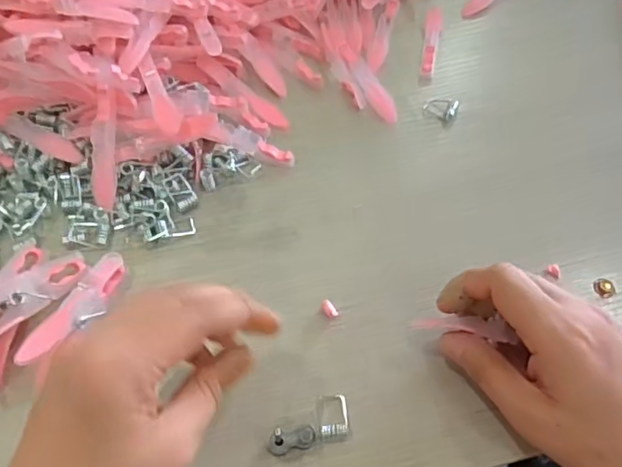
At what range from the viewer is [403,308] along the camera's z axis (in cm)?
31.4

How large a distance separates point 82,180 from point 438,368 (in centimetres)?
24.9

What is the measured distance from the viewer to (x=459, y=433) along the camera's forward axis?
0.918 ft

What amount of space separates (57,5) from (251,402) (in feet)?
0.938

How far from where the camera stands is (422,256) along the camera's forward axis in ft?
1.103

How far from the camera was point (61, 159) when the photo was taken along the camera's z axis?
1.204 feet

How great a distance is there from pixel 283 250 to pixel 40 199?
158 mm

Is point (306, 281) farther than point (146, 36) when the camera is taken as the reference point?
No

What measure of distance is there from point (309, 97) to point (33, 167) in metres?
0.189

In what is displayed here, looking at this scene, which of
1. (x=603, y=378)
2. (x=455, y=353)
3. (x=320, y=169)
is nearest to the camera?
(x=603, y=378)

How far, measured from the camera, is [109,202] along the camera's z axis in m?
0.354

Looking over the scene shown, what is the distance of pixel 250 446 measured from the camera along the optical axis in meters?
0.283

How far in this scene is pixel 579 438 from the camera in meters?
0.235

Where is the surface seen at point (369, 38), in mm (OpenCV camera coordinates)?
(45, -149, 433)

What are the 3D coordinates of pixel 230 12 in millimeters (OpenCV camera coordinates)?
(-57, -158, 411)

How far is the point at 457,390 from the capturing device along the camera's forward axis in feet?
0.950

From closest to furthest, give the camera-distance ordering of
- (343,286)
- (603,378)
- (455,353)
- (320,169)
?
(603,378) → (455,353) → (343,286) → (320,169)

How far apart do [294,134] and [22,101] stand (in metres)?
0.181

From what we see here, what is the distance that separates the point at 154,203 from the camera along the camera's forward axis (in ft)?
1.159

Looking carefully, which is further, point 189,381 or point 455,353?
point 455,353

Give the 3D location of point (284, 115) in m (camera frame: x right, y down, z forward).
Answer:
(-0.018, -0.082, 0.397)

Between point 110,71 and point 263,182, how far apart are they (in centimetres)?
11.6
